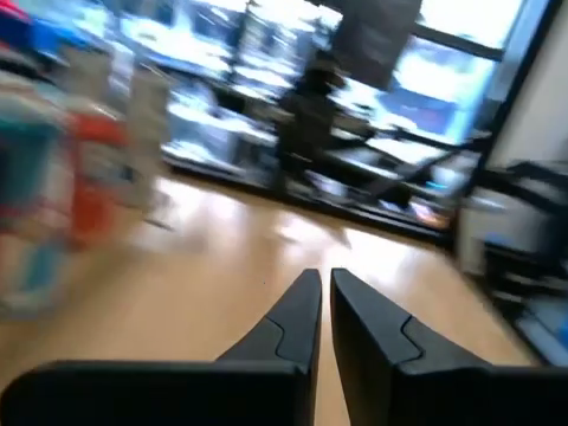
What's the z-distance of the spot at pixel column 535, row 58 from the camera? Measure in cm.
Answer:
64.0 cm or so.
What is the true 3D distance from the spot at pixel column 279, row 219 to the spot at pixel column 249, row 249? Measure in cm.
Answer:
I'd say 14.9 cm.
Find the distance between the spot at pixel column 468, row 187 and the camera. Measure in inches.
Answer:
29.2 in, roughly.
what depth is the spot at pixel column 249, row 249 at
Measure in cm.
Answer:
The camera is 52.8 cm from the spot at pixel column 249, row 249.
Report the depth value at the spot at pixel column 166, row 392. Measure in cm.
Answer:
Maybe 3.5 cm.
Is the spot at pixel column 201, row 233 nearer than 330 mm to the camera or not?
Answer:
no
